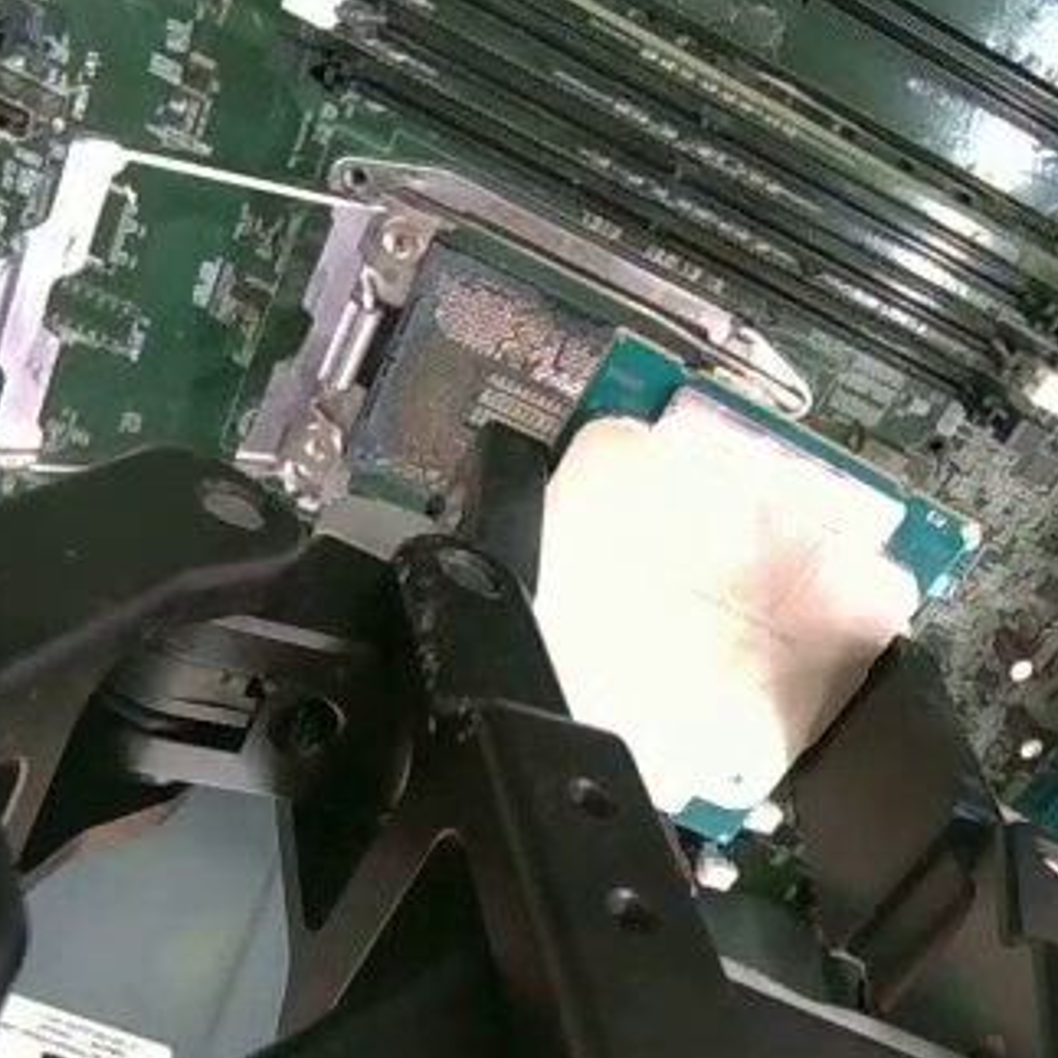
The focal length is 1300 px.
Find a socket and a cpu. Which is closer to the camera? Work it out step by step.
Socket: pixel (479, 378), depth ≈ 26.1 cm
Cpu: pixel (712, 587), depth ≈ 14.3 cm
Comparison: 14.3 < 26.1
Answer: cpu
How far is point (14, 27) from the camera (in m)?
0.232
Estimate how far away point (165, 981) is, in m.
0.236
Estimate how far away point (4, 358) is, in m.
0.211
